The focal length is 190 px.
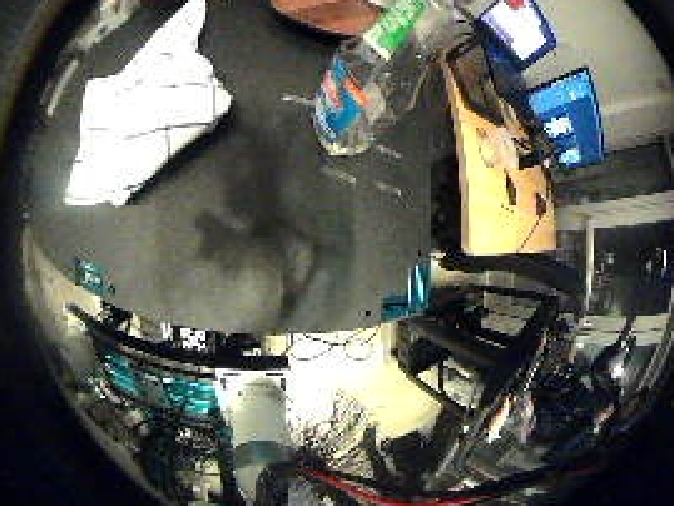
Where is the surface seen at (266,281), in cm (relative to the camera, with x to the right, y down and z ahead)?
(-8.6, 3.6, 22.8)

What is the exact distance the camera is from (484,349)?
57.3 cm

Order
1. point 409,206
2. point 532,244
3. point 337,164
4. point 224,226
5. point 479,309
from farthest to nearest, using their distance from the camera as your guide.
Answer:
1. point 479,309
2. point 532,244
3. point 409,206
4. point 337,164
5. point 224,226

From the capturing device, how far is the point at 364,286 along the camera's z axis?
0.272 m

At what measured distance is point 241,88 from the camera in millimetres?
190

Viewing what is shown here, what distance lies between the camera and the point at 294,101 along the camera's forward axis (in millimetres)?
217

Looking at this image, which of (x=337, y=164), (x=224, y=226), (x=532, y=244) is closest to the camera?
(x=224, y=226)

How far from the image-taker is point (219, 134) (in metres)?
0.191

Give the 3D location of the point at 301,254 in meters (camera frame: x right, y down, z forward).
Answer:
(-0.045, 0.002, 0.240)

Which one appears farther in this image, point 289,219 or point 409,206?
point 409,206

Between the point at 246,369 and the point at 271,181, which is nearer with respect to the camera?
the point at 271,181

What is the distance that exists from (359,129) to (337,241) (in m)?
0.144

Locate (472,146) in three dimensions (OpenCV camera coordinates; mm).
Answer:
(364, -280, 375)

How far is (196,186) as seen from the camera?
0.627ft

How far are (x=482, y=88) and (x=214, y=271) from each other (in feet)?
3.276

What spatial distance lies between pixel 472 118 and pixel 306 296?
640mm

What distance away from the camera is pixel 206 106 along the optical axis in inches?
5.74

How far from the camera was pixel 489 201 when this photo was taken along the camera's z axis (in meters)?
0.411

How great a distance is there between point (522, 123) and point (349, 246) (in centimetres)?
133.4

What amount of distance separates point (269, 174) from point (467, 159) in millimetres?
461

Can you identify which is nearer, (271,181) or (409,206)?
(271,181)

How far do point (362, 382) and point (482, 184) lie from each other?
4.816 feet

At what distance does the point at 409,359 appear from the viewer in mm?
1113
